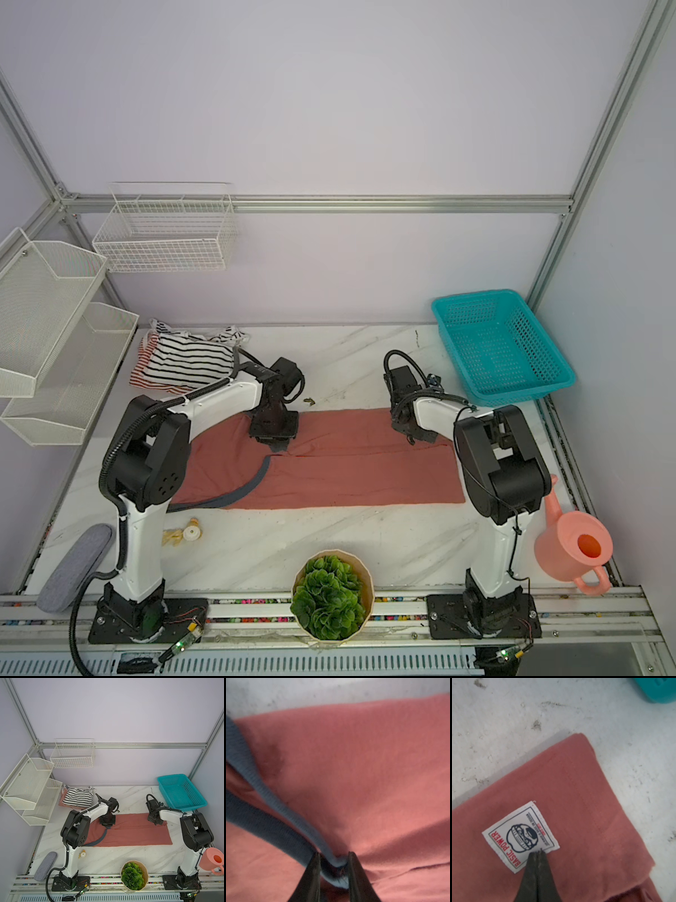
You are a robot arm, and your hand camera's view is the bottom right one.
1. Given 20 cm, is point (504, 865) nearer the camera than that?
yes
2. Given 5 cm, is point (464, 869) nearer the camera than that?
no
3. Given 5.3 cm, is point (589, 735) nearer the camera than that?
no
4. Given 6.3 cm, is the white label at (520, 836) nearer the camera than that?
no
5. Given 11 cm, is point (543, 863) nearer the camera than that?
yes
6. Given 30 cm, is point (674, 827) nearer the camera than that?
yes
